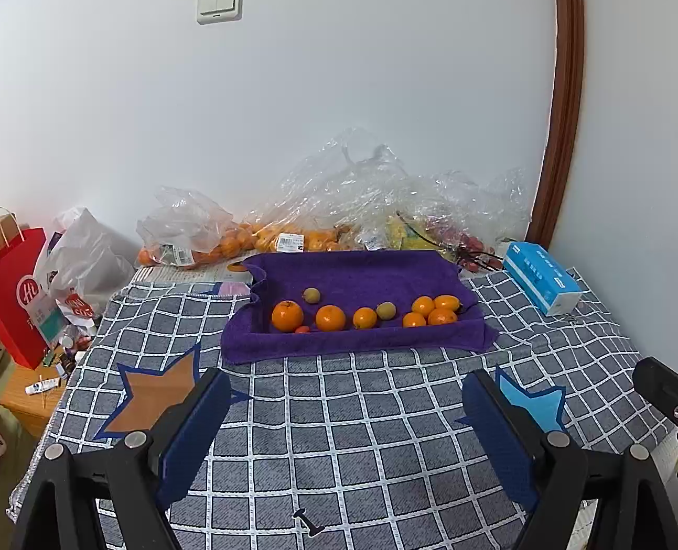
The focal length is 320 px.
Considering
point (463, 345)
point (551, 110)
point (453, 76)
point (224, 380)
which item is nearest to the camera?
point (224, 380)

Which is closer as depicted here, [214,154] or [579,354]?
[579,354]

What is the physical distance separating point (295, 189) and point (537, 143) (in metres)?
0.612

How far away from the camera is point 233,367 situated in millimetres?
372

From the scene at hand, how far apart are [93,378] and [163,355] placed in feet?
0.366

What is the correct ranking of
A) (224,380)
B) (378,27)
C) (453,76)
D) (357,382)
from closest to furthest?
(224,380) < (357,382) < (378,27) < (453,76)

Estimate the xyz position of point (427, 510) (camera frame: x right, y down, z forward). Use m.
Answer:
(0.081, 0.220, 0.235)

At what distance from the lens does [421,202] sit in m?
0.600

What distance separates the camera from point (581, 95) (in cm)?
52.9

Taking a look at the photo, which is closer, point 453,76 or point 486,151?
point 453,76

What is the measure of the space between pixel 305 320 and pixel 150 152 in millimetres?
486

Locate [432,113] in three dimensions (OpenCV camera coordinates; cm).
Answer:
(19.5, -34.4, 60.3)

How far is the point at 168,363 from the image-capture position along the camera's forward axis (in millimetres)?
370

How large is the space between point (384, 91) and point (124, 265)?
66.6 centimetres

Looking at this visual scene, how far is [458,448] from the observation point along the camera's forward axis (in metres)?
0.284

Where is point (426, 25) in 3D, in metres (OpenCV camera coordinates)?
(0.175, -0.515, 0.498)

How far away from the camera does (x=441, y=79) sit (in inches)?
22.21

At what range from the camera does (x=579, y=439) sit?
0.891ft

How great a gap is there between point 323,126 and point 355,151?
0.084 m

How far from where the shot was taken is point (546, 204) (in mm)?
712

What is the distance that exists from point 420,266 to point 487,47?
524 mm

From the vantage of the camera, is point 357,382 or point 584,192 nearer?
point 357,382

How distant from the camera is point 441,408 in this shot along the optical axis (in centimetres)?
33.9
